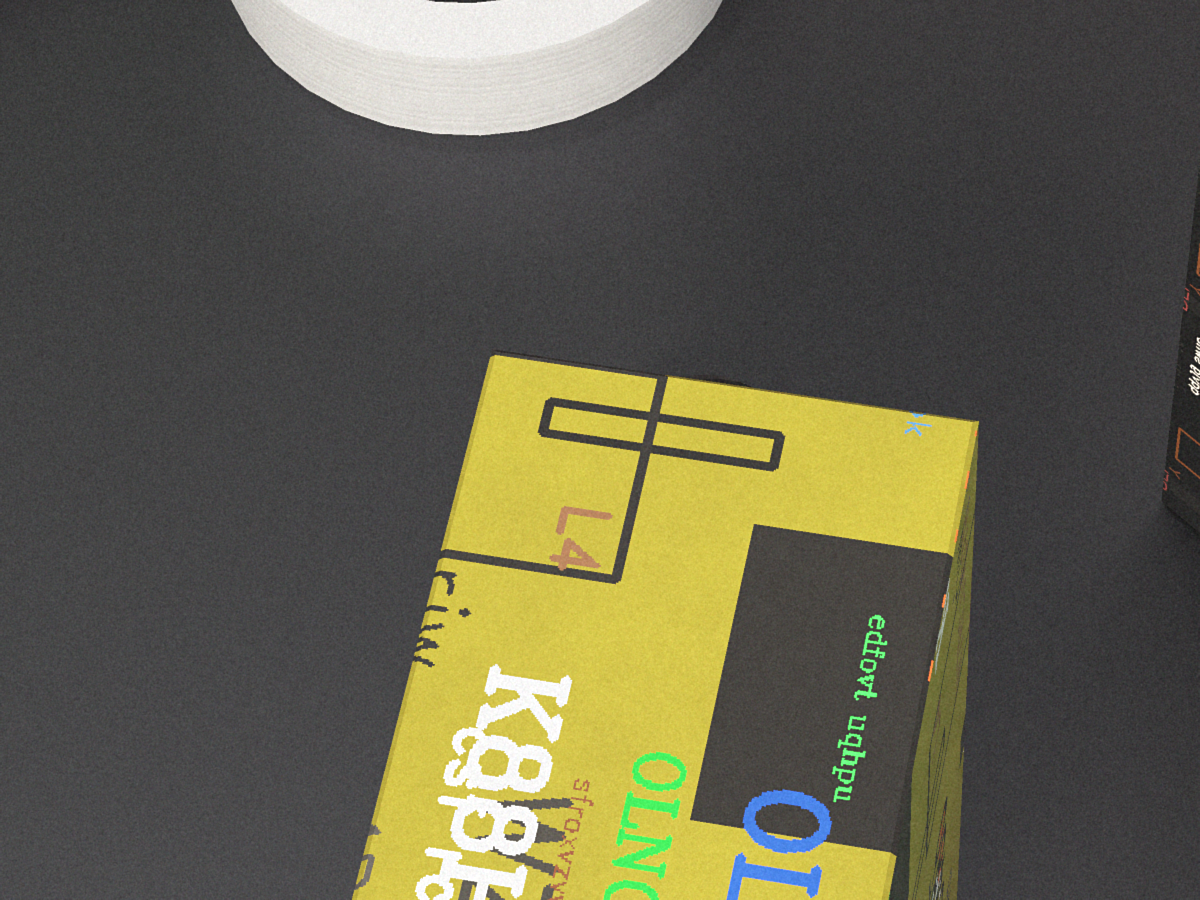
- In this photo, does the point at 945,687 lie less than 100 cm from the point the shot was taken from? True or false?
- true
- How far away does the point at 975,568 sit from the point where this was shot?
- 81.1 cm
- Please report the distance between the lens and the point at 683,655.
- 62.6 cm
